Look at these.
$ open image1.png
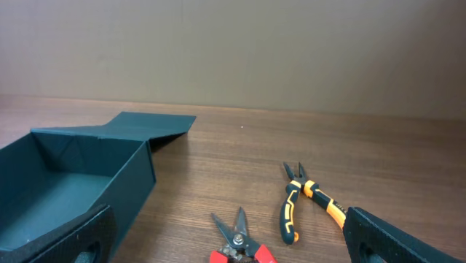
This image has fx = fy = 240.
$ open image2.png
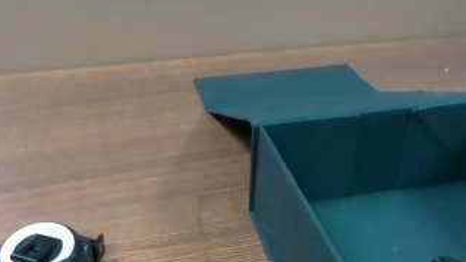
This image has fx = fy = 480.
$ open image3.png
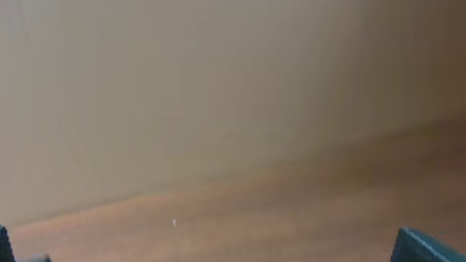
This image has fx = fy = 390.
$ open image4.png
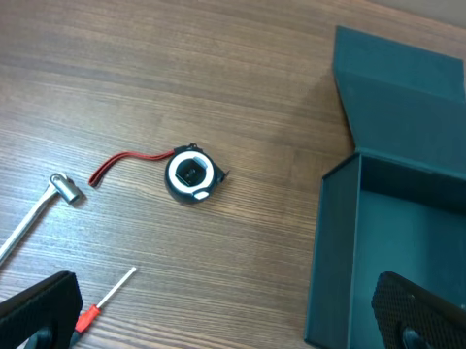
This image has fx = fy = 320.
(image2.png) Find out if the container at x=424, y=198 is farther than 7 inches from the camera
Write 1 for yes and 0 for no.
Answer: 1
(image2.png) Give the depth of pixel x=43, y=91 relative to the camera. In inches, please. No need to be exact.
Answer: Approximately 21 inches.
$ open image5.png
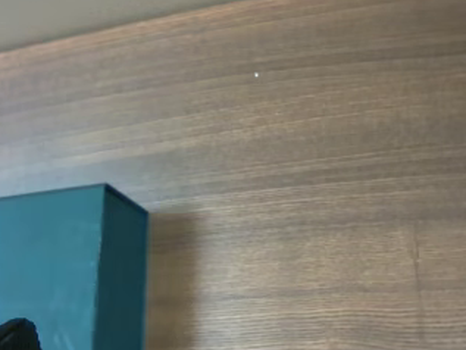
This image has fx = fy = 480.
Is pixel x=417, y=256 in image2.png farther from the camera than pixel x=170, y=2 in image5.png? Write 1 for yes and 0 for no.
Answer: 0
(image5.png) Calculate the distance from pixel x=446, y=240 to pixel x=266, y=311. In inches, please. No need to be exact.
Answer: Approximately 6 inches.
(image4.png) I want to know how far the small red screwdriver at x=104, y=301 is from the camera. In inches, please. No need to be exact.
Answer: Approximately 12 inches.
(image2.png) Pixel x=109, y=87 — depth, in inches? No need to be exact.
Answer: Approximately 22 inches.
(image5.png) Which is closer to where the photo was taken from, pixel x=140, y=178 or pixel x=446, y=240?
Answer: Pixel x=446, y=240.
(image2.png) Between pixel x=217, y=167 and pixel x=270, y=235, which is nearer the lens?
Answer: Pixel x=270, y=235.
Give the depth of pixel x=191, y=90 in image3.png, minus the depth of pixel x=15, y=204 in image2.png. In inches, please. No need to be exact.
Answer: 10 inches.
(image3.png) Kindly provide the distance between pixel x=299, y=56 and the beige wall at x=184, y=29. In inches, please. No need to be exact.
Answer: Approximately 7 inches.
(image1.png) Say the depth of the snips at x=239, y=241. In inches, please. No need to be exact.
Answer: Approximately 11 inches.
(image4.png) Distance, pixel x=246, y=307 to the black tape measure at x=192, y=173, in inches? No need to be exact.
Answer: Approximately 6 inches.
